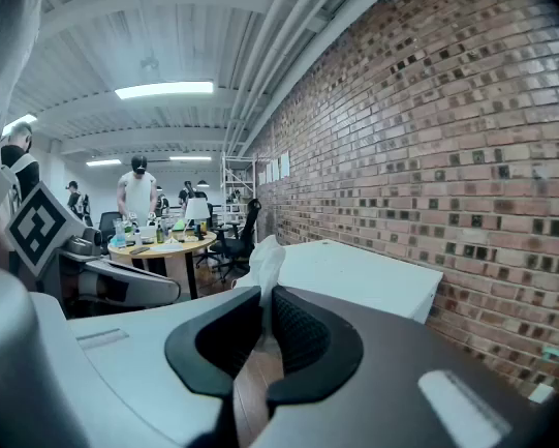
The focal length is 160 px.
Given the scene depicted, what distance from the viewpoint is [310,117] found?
48.77 inches

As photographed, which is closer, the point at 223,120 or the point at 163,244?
the point at 163,244

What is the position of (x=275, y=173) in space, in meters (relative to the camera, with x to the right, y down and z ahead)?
(-0.052, -0.697, 2.071)

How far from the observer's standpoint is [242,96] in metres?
1.901

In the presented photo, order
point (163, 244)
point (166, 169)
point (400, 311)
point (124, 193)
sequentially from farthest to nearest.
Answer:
point (166, 169) → point (124, 193) → point (163, 244) → point (400, 311)

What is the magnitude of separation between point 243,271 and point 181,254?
1436 mm

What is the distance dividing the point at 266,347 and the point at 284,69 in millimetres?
2579

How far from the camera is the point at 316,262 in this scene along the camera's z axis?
0.768 metres

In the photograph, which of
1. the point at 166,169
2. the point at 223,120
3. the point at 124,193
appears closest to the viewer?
the point at 124,193

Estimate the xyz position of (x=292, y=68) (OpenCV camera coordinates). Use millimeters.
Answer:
(197, -1841, 1360)

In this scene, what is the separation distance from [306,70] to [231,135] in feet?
8.286

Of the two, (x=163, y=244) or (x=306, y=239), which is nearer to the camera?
(x=163, y=244)

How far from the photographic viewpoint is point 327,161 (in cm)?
114.1

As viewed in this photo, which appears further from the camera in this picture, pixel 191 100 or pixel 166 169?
pixel 166 169

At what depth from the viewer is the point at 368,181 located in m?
0.839

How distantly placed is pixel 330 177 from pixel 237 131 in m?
2.772

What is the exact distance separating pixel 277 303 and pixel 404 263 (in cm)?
84.7

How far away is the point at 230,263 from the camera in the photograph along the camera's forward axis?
7.246 ft

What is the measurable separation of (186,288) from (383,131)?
2.504 metres

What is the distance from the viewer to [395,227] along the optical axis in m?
0.720

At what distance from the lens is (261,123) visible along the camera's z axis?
2447 millimetres

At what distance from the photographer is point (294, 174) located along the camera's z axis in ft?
5.266

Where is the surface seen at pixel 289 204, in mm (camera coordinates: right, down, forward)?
(119, -222, 1756)
